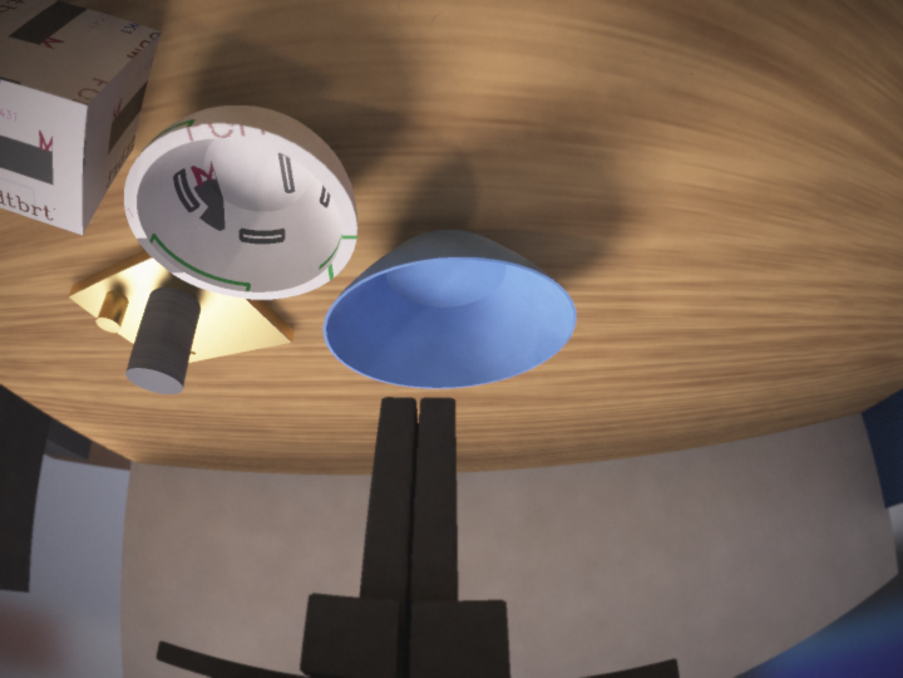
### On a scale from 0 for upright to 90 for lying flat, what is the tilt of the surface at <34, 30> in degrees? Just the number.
0

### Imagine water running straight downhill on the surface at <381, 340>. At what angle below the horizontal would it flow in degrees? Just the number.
55

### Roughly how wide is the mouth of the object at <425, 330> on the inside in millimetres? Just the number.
109

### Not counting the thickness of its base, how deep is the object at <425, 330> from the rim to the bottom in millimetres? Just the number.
36

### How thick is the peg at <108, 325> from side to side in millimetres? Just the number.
15

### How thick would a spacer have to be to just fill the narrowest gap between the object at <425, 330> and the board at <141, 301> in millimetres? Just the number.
54

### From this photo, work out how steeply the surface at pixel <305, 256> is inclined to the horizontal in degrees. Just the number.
70

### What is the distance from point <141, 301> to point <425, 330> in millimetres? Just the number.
163

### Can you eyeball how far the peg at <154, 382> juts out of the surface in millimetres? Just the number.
46

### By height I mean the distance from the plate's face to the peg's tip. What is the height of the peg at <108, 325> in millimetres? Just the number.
17

